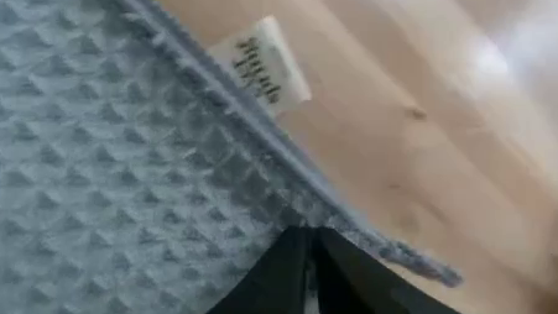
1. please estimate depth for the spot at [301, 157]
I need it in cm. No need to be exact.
12
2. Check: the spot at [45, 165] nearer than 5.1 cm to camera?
No
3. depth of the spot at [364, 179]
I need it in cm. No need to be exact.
13
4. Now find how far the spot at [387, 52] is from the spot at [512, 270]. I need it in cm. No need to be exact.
10
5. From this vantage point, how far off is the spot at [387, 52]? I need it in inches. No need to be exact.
5
